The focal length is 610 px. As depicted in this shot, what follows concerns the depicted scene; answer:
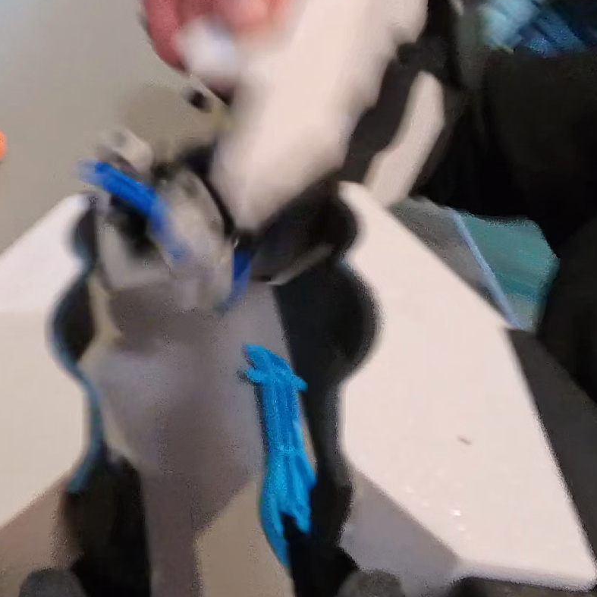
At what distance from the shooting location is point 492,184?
1.436 feet

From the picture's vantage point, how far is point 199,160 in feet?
0.41

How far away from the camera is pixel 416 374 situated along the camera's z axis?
88mm

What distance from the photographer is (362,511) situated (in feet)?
0.23

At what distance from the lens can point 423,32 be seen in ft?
0.65
